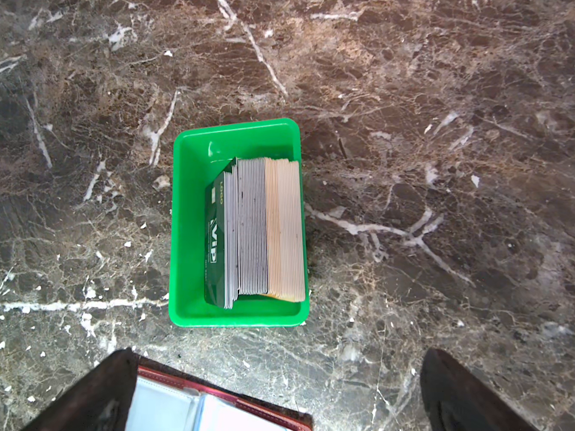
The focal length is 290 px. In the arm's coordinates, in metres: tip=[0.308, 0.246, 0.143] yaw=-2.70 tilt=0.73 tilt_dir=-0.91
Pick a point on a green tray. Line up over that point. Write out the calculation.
Green tray: at (206, 149)
Going straight down, the gripper lands at: (302, 323)
Gap right in the picture ≈ -0.074 m
Gap up in the picture ≈ 0.119 m
Picture right, in the arm's axes = (cos(yaw), sin(yaw)) = (cos(-2.70), sin(-2.70)) = (-0.904, -0.427)
Picture up, in the arm's axes = (-sin(yaw), cos(yaw)) = (0.427, -0.904)
Move = gap right × picture right + gap up × picture up = -0.074 × (-0.904, -0.427) + 0.119 × (0.427, -0.904) = (0.118, -0.076) m
New position = tip + move = (0.308, 0.246) + (0.118, -0.076) = (0.426, 0.170) m
Length of the move = √(0.118² + (-0.076)²) = 0.140 m
Lined up already (within 0.02 m)? 0.140 ≥ 0.02, so no
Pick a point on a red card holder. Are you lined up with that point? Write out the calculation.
Red card holder: at (146, 372)
Going straight down, the gripper lands at: (302, 323)
Gap right in the picture ≈ -0.127 m
Gap up in the picture ≈ -0.041 m
Picture right, in the arm's axes = (cos(yaw), sin(yaw)) = (cos(-2.70), sin(-2.70)) = (-0.904, -0.427)
Picture up, in the arm's axes = (-sin(yaw), cos(yaw)) = (0.427, -0.904)
Move = gap right × picture right + gap up × picture up = -0.127 × (-0.904, -0.427) + (-0.041) × (0.427, -0.904) = (0.097, 0.091) m
New position = tip + move = (0.308, 0.246) + (0.097, 0.091) = (0.405, 0.337) m
Length of the move = √(0.097² + 0.091²) = 0.133 m
Lined up (within 0.02 m)? 0.133 ≥ 0.02, so no
